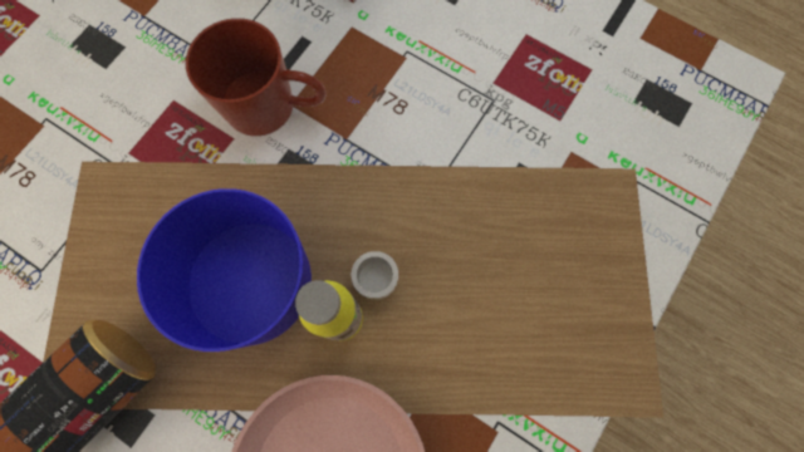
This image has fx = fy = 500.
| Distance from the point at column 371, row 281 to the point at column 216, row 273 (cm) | 15.2 |
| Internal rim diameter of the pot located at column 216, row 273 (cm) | 13.0 |
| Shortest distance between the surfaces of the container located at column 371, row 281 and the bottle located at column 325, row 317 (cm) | 0.8 |
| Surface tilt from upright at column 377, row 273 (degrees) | 90 |
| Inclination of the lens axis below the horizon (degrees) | 75 |
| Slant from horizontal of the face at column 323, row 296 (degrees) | 0 |
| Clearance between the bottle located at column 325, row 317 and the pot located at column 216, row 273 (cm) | 0.8 |
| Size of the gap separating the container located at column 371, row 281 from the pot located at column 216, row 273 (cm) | 3.9 |
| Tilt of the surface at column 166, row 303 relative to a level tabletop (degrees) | 85 |
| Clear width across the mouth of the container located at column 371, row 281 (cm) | 3.4 |
